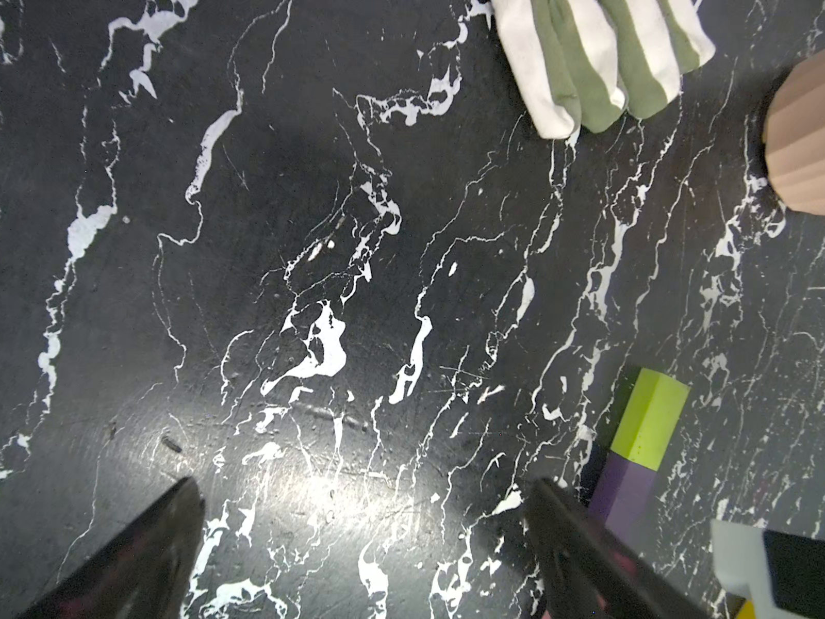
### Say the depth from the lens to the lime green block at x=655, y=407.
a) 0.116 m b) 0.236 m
b

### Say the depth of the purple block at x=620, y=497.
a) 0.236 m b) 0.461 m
a

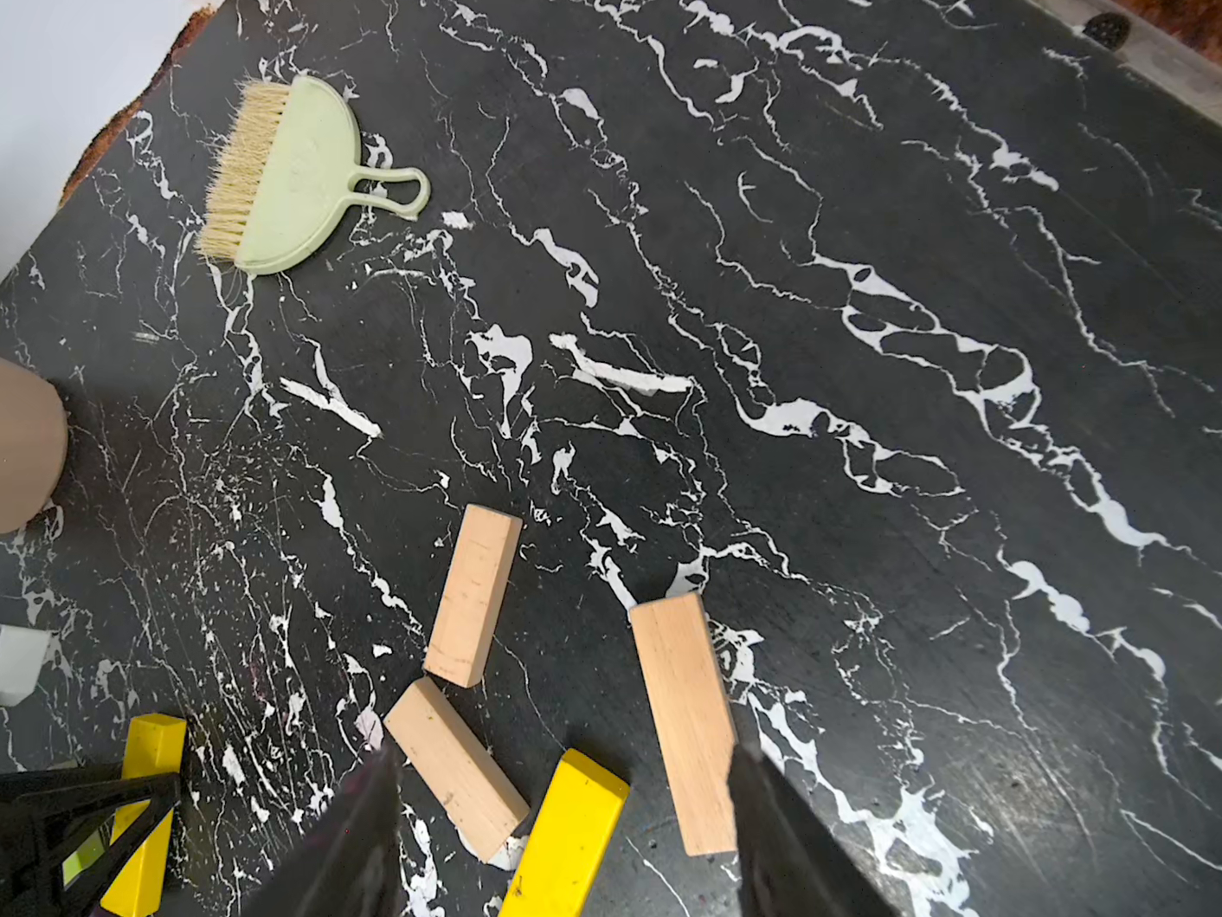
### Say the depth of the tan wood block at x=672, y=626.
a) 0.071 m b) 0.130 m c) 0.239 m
c

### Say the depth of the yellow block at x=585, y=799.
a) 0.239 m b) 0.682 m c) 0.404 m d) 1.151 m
a

